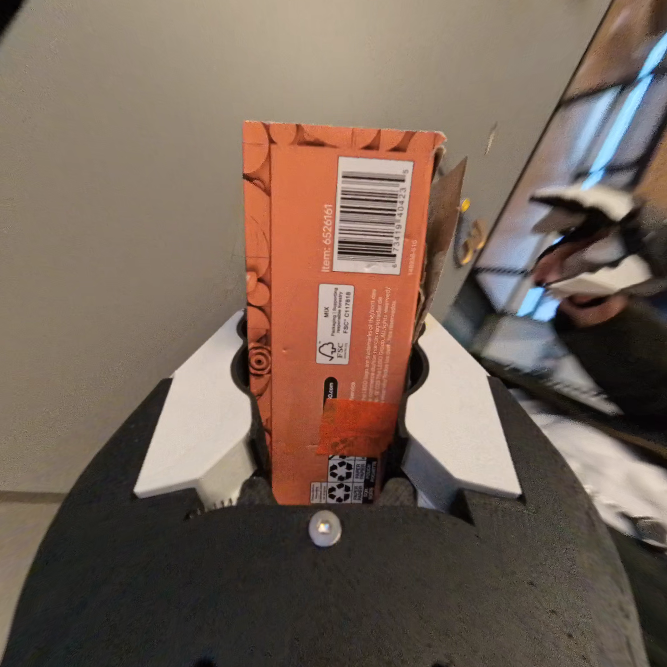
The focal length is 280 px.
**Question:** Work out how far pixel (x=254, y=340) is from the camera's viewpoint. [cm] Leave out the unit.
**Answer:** 9.7

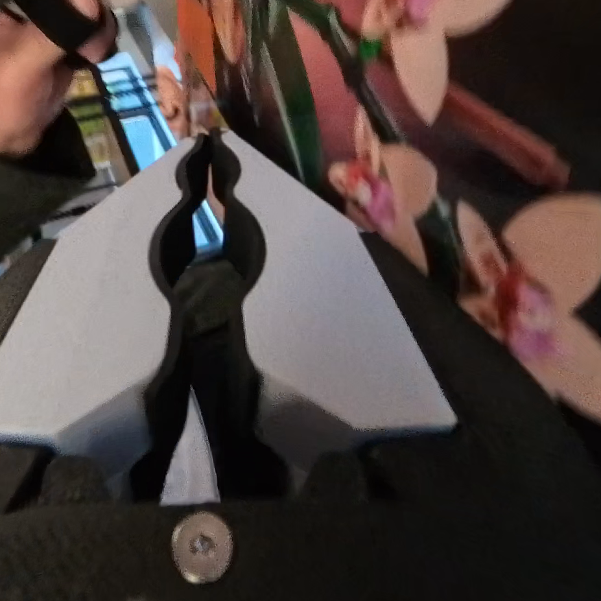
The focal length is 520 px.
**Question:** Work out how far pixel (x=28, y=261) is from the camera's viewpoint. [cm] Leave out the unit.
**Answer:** 8.4

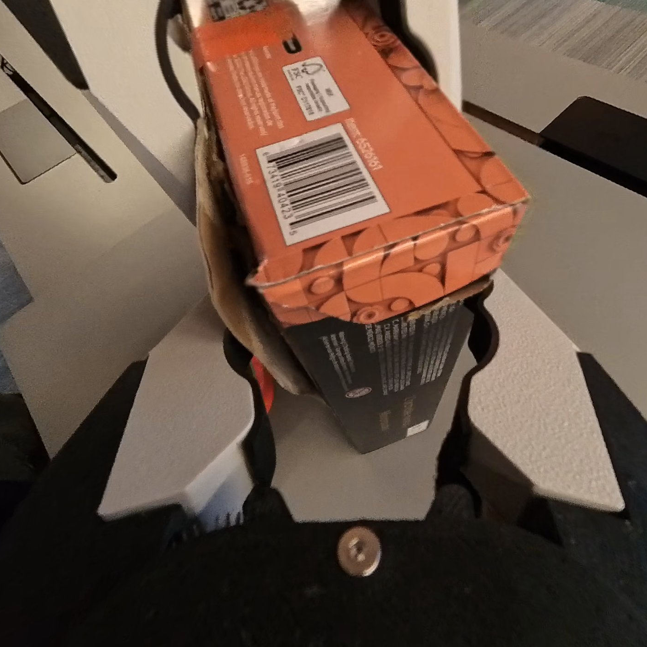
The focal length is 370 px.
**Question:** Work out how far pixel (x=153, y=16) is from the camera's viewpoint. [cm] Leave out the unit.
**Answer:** 8.9

